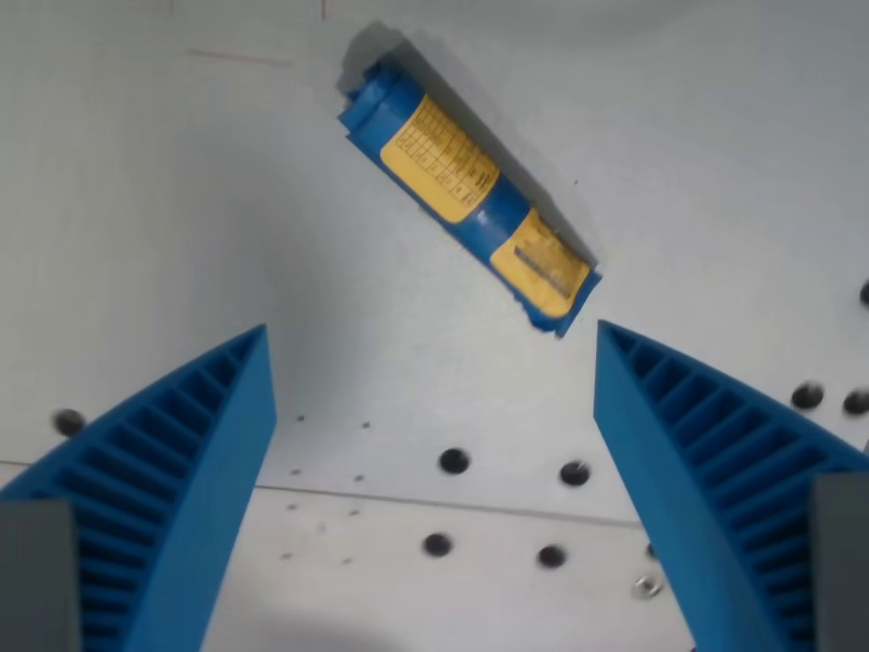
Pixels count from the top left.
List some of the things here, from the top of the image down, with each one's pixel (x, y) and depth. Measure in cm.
1. blue yellow cylindrical tube: [390, 117], 35.0 cm
2. metal screw: [646, 587], 50.1 cm

